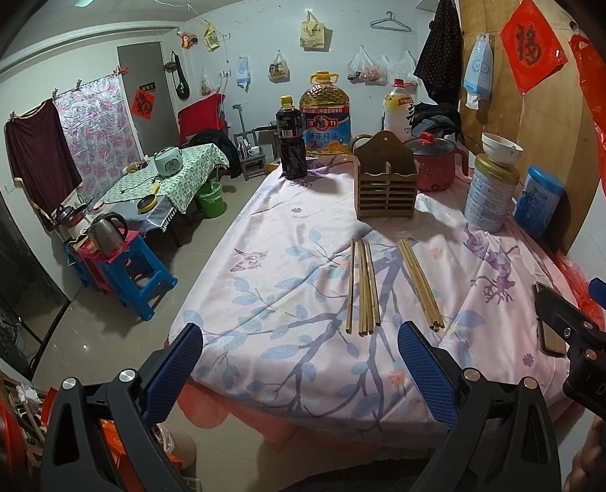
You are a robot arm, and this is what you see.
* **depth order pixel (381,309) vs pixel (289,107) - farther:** pixel (289,107)
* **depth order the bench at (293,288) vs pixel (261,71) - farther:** pixel (261,71)
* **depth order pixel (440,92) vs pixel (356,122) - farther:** pixel (356,122)
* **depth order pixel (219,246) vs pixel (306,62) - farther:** pixel (306,62)
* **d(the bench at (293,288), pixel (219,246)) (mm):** 215
